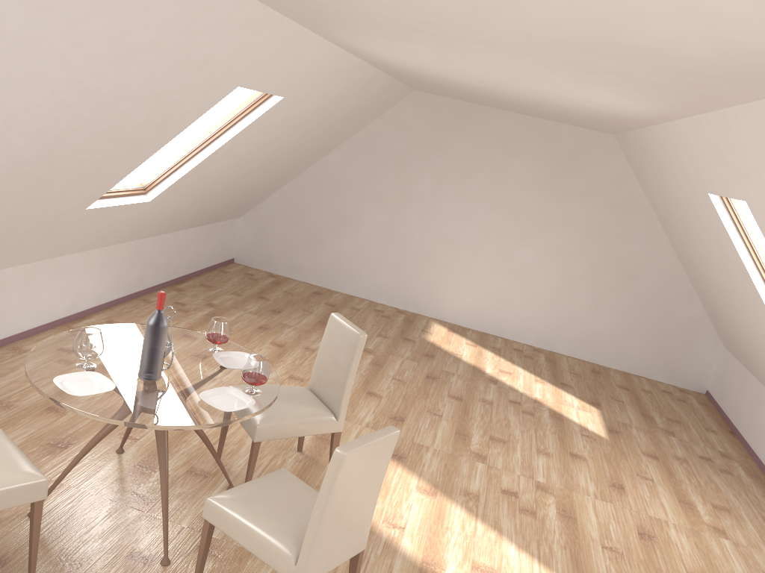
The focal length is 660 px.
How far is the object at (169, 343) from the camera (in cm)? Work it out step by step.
Edges: (169, 305), (168, 368)
True size ≈ 31.1 cm
Size in pixels = √((169 - 168)² + (368 - 305)²) = 63 px
Distance = focal length × true size / size in pixels = 660 × 31.1 / 63 = 325.8 cm
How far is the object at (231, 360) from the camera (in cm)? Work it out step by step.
Edges: (213, 354), (250, 354)
True size ≈ 19.9 cm
Size in pixels = 250 - 213 = 37 px
Distance = focal length × true size / size in pixels = 660 × 19.9 / 37 = 355.0 cm
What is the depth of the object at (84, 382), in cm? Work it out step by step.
Edges: (58, 387), (111, 379)
True size ≈ 23.5 cm
Size in pixels = √((111 - 58)² + (387 - 379)²) = 54 px
Distance = focal length × true size / size in pixels = 660 × 23.5 / 54 = 287.2 cm
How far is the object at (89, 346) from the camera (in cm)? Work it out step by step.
Edges: (88, 326), (88, 370)
True size ≈ 20.6 cm
Size in pixels = 370 - 326 = 44 px
Distance = focal length × true size / size in pixels = 660 × 20.6 / 44 = 309.0 cm
